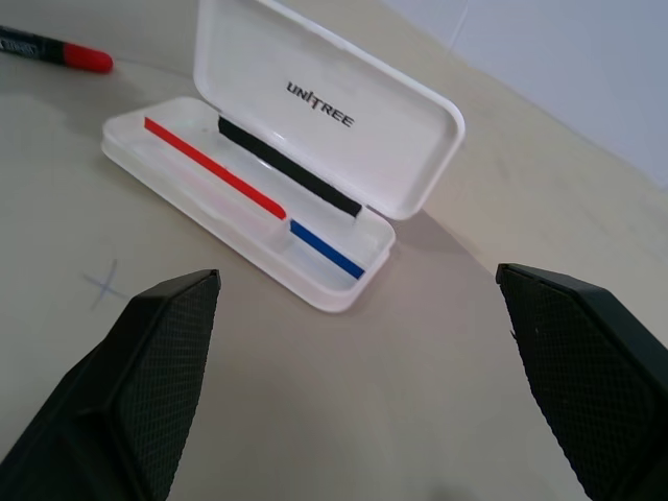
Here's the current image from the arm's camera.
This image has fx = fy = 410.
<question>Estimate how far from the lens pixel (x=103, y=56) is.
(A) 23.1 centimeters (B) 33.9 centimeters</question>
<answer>B</answer>
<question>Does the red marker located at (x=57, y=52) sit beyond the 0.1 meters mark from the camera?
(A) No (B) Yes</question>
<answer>B</answer>
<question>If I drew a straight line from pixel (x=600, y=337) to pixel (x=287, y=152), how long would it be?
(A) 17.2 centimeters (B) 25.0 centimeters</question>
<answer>B</answer>
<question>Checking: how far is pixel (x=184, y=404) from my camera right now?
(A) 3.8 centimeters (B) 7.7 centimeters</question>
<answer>B</answer>
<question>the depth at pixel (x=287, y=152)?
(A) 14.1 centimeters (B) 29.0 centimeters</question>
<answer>B</answer>
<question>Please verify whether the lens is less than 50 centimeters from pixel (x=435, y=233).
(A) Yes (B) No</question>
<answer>A</answer>
